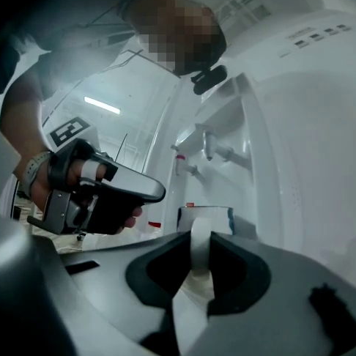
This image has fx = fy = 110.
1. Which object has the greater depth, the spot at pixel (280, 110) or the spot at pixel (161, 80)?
the spot at pixel (161, 80)
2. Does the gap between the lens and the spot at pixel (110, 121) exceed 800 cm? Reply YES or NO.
NO
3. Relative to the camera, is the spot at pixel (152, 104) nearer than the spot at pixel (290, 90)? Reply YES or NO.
NO
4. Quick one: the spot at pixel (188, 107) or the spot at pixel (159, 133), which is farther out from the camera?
the spot at pixel (188, 107)
